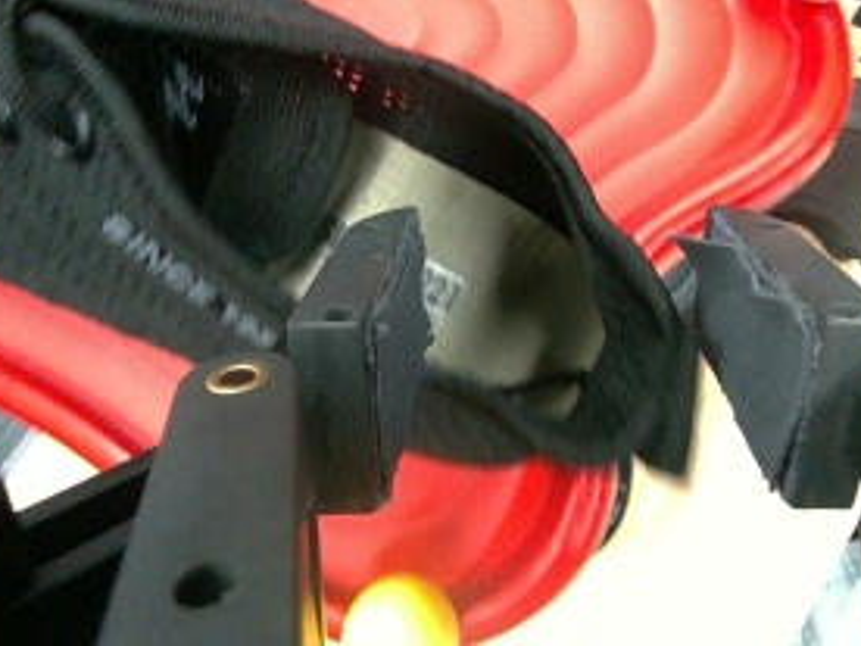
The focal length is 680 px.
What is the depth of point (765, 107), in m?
0.241
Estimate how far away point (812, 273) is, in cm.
8.9
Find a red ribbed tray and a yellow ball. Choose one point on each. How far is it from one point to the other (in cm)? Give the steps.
Red ribbed tray: pixel (603, 26), depth ≈ 23.3 cm
Yellow ball: pixel (391, 616), depth ≈ 17.4 cm
Gap in the image plane ≈ 18.4 cm
Depth gap = 23.3 - 17.4 = 5.9 cm
Distance = √(gap in the image plane² + depth gap²) = √(18.4² + 5.9²) = 19.3 cm
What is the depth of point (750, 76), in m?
0.244
